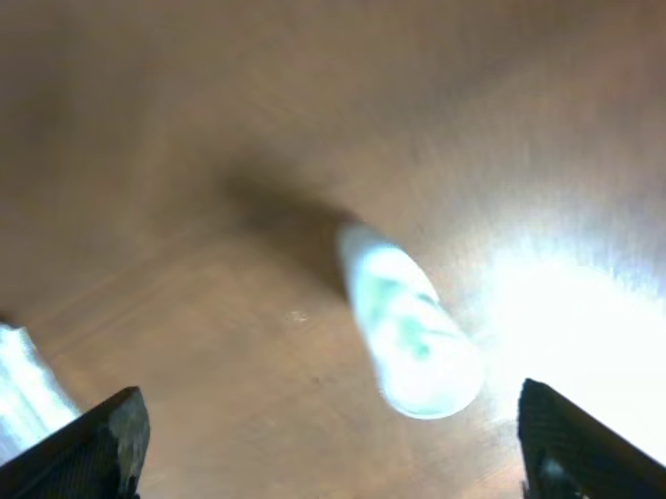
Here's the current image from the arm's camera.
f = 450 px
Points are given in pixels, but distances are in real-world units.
measured distance point (568, 76) to point (365, 107)	0.120 m
far object point (131, 437) vs point (568, 76)	Point (568, 76)
point (167, 230) depth from viewpoint	0.264 m
point (340, 442) z-depth	0.292 m
point (167, 230) to point (455, 241) straight line	0.174 m
